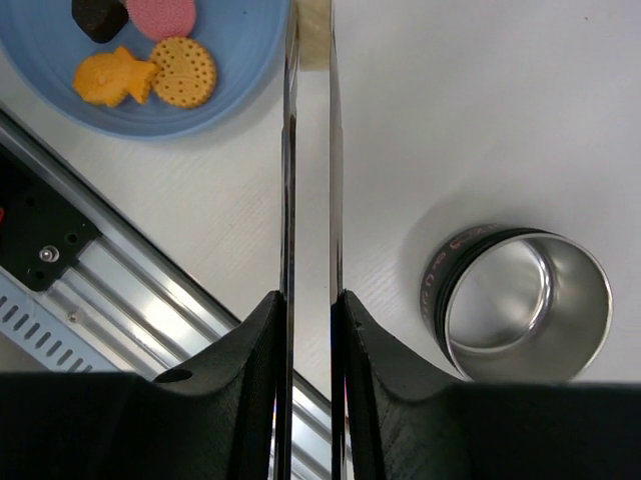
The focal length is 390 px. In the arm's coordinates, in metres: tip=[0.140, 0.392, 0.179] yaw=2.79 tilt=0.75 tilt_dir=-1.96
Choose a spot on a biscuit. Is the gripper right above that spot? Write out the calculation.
Biscuit: pixel (185, 70)
Spot straight below the gripper: (305, 243)
Gap right in the image ≈ -0.084 m
Gap up in the image ≈ 0.125 m
Image right, in the arm's axes = (cos(yaw), sin(yaw)) = (cos(2.79), sin(2.79)) = (-0.939, 0.344)
Image up, in the arm's axes = (-sin(yaw), cos(yaw)) = (-0.344, -0.939)
Move = gap right * image right + gap up * image up = -0.084 * (-0.939, 0.344) + 0.125 * (-0.344, -0.939) = (0.036, -0.146) m
Target = tip + move = (0.140, 0.392) + (0.036, -0.146) = (0.176, 0.246) m
Length of the move = sqrt(0.036^2 + (-0.146)^2) = 0.150 m
Lined up (within 0.02 m)? 0.150 >= 0.02, so no
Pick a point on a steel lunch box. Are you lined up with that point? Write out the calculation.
Steel lunch box: pixel (526, 306)
Spot straight below the gripper: (305, 243)
Gap right in the image ≈ 0.182 m
Gap up in the image ≈ -0.051 m
Image right, in the arm's axes = (cos(yaw), sin(yaw)) = (cos(2.79), sin(2.79)) = (-0.939, 0.344)
Image up, in the arm's axes = (-sin(yaw), cos(yaw)) = (-0.344, -0.939)
Move = gap right * image right + gap up * image up = 0.182 * (-0.939, 0.344) + (-0.051) * (-0.344, -0.939) = (-0.153, 0.110) m
Target = tip + move = (0.140, 0.392) + (-0.153, 0.110) = (-0.013, 0.502) m
Length of the move = sqrt((-0.153)^2 + 0.110^2) = 0.188 m
Lined up (within 0.02 m)? 0.188 >= 0.02, so no
